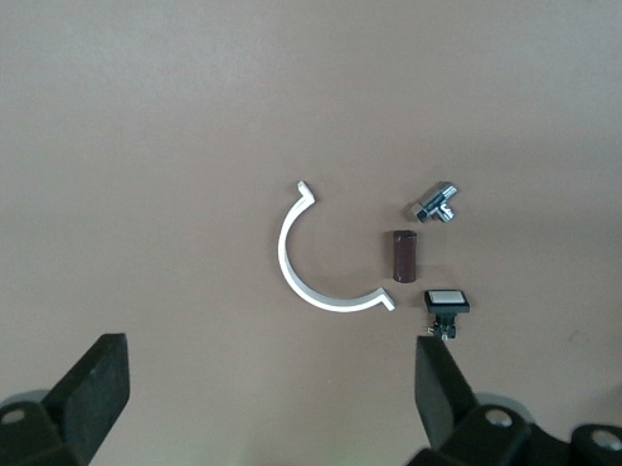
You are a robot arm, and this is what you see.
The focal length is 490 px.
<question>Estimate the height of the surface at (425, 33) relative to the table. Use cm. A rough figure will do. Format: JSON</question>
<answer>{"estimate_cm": 0}</answer>
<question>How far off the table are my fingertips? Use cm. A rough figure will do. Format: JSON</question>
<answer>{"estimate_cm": 46}</answer>
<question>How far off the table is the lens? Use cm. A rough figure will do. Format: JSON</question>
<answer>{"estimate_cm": 61}</answer>
